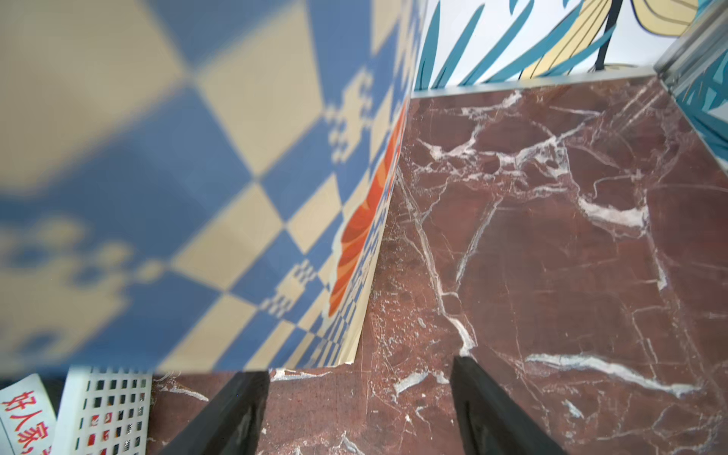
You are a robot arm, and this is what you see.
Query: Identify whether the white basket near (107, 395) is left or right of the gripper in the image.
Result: left
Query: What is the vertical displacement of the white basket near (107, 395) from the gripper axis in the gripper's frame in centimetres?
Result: down: 10.8
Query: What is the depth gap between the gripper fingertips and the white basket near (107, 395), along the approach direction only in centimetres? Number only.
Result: 5.5
